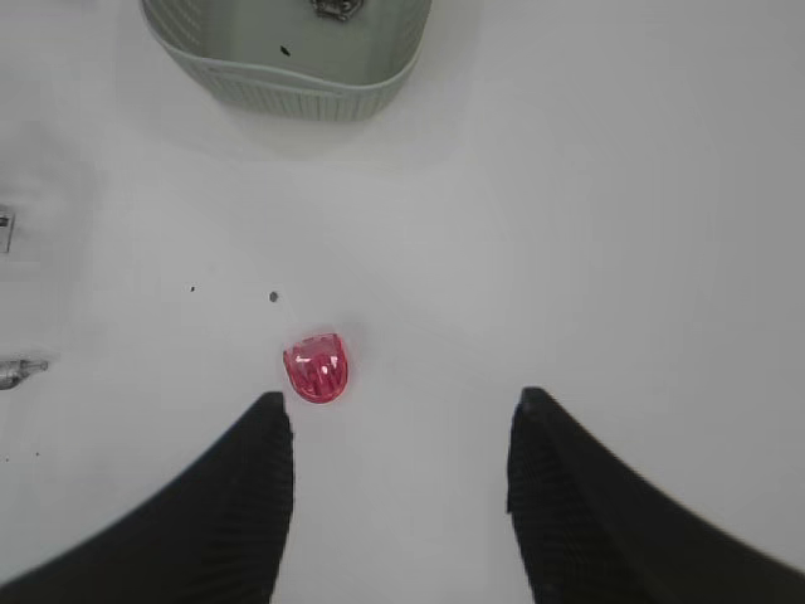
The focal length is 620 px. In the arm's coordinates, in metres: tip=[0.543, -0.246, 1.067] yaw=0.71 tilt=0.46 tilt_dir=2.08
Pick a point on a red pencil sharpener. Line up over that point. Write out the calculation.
Red pencil sharpener: pixel (316, 368)
Going straight down, the gripper lands at: (348, 326)
Gap right in the image ≈ -0.019 m
Gap up in the image ≈ -0.024 m
Image right, in the arm's axes = (cos(yaw), sin(yaw)) = (cos(0.71), sin(0.71)) = (0.758, 0.652)
Image up, in the arm's axes = (-sin(yaw), cos(yaw)) = (-0.652, 0.758)
Move = gap right × image right + gap up × image up = -0.019 × (0.758, 0.652) + (-0.024) × (-0.652, 0.758) = (0.001, -0.031) m
Goal = tip + move = (0.543, -0.246) + (0.001, -0.031) = (0.544, -0.277) m
Distance to move = √(0.001² + (-0.031)²) = 0.031 m
Lined up to begin with (within 0.02 m)? 0.031 ≥ 0.02, so no
